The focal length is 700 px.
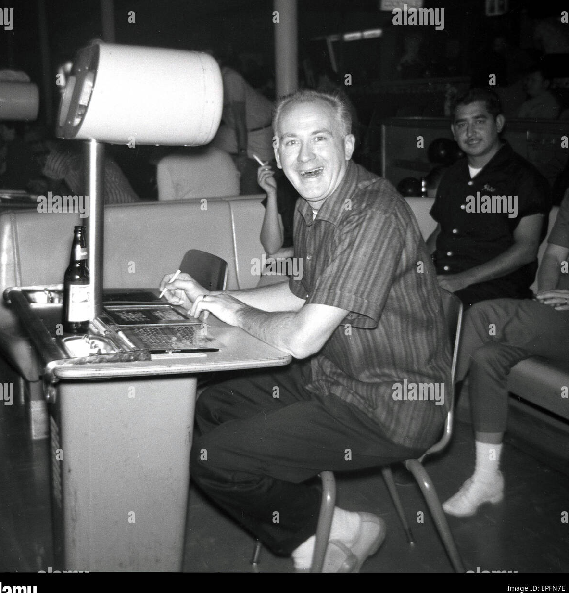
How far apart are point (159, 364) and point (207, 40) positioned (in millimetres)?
14696

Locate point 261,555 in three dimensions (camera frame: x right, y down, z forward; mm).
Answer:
(-73, 830, 2239)

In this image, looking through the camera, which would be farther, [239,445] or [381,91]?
[381,91]

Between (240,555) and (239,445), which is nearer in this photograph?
(239,445)

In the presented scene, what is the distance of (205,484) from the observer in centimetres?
183

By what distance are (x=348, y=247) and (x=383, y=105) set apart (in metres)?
7.66

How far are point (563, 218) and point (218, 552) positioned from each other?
194 cm

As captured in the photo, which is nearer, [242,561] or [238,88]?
[242,561]

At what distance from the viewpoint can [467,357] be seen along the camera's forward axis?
2771mm

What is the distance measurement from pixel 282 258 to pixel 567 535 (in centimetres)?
161

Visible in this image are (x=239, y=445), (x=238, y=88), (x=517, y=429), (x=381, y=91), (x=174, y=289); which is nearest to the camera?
(x=239, y=445)

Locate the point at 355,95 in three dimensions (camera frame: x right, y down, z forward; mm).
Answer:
(985, -2802, 9698)

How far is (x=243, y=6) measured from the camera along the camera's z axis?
12991 millimetres

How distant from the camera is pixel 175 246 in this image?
3.40 meters

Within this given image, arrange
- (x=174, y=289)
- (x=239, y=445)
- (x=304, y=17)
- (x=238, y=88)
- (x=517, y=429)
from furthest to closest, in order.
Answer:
1. (x=304, y=17)
2. (x=238, y=88)
3. (x=517, y=429)
4. (x=174, y=289)
5. (x=239, y=445)

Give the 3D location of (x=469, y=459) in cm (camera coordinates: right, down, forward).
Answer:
(78, 68, 295)

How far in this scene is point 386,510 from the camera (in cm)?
254

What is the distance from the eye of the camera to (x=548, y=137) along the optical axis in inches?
195

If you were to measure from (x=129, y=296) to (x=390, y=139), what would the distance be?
449cm

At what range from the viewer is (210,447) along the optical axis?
1825 millimetres

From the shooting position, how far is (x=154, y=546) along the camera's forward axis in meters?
1.92

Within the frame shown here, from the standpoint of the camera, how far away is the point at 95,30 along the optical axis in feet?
45.4
